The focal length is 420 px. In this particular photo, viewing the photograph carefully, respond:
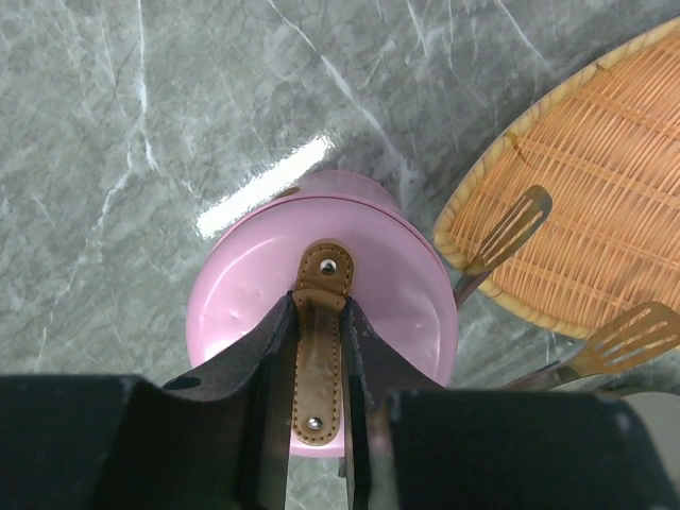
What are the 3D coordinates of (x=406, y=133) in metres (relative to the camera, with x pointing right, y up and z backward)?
(0.047, 0.086, -0.287)

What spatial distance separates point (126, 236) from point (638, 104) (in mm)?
362

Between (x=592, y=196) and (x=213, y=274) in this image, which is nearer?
(x=213, y=274)

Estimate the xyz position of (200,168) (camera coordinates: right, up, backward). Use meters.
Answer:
(-0.099, 0.064, -0.298)

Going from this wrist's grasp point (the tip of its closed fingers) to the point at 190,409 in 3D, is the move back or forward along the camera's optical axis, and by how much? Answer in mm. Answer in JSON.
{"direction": "back", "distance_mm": 106}

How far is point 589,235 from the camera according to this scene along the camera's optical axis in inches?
11.65

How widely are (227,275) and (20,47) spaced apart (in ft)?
0.866

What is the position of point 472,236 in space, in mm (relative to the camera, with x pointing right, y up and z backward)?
(89, 14, -277)

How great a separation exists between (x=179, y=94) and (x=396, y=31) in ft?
0.500

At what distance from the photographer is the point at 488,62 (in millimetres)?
273

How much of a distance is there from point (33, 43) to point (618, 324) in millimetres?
445

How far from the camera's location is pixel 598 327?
30.0 cm

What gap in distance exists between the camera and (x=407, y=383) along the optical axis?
7.6 cm

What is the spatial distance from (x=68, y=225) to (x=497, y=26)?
336mm

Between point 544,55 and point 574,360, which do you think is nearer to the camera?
point 544,55

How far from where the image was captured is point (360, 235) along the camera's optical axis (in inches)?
5.66

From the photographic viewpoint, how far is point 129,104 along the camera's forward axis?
28.6 centimetres

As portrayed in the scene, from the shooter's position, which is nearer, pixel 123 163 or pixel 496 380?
pixel 123 163

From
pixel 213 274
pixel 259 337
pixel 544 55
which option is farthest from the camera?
pixel 544 55

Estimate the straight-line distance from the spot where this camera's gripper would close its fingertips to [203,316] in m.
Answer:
0.044

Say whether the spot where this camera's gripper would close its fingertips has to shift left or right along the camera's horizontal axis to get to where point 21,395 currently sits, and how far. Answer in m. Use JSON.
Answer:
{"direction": "left", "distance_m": 0.020}

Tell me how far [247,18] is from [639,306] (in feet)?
1.078

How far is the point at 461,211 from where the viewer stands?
264mm

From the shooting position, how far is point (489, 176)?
0.869ft

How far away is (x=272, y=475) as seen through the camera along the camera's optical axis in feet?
0.277

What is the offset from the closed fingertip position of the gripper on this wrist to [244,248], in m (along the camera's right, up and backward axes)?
(-0.027, 0.021, 0.004)

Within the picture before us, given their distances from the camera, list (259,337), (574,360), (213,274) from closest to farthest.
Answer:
(259,337) → (213,274) → (574,360)
